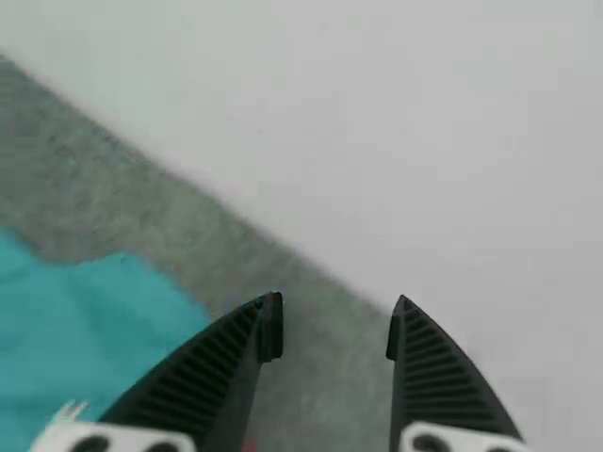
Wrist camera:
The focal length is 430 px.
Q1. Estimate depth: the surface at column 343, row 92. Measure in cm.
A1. 26 cm

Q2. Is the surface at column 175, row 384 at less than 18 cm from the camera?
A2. yep

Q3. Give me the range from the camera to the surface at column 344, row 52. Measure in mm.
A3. 248 mm

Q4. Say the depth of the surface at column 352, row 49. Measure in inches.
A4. 10 in

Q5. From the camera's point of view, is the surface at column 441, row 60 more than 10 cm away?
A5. yep

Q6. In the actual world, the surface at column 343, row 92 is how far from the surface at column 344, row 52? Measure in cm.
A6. 2 cm

